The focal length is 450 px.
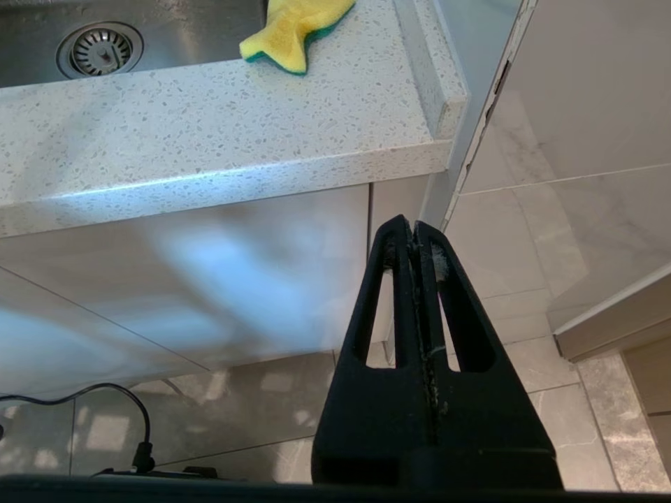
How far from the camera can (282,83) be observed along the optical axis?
1.114ft

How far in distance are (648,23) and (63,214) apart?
0.376 m

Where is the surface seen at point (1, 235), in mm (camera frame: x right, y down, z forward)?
(-236, -12, 335)

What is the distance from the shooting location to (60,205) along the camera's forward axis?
0.316 m

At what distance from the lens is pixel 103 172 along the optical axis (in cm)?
31.4

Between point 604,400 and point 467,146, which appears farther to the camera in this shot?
point 604,400

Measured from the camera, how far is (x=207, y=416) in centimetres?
108.2

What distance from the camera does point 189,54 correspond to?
62.7cm

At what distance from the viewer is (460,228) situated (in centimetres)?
43.6

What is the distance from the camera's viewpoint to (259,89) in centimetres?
33.8

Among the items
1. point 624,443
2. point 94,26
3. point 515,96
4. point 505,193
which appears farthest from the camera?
point 624,443

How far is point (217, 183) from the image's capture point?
12.60 inches

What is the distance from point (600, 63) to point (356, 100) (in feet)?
0.527

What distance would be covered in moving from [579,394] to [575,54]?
1.034 m

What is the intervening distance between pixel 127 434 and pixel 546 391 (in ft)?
3.281

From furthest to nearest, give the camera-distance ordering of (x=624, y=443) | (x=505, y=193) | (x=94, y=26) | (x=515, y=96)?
(x=624, y=443)
(x=94, y=26)
(x=505, y=193)
(x=515, y=96)

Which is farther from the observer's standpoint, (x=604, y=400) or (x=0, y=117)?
(x=604, y=400)

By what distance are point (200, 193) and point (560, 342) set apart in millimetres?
1047

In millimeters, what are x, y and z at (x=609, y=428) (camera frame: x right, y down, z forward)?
(642, 417, 1003)

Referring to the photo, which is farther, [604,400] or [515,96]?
[604,400]

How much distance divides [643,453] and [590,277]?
60.0 cm

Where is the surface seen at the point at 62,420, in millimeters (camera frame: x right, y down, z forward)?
(-639, 399, 1099)

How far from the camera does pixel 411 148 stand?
319mm
